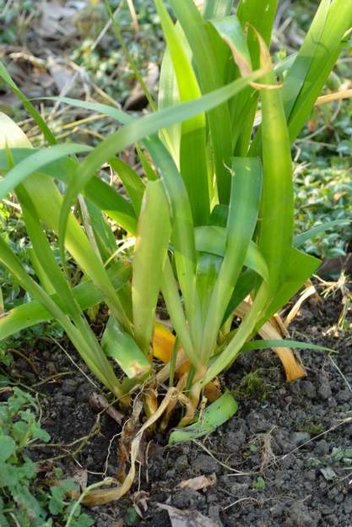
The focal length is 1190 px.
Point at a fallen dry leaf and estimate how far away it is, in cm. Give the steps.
Pixel: (198, 482)
Edges: (177, 486), (215, 480)
Apparent span = √((215 - 177)² + (486 - 480)²) = 38 px
Real span ≈ 3.9 cm
Distance from the camera = focal length × real span / apparent span = 1190 × 3.9 / 38 = 122.1 cm
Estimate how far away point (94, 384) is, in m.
1.290
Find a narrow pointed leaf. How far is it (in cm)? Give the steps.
Pixel: (148, 261)
Edges: (142, 350), (159, 180)
Apparent span = √((159 - 142)² + (350 - 180)²) = 171 px
Real span ≈ 15.8 cm
Distance from the camera = focal length × real span / apparent span = 1190 × 15.8 / 171 = 110.0 cm
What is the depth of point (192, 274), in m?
1.134
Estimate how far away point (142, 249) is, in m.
1.089
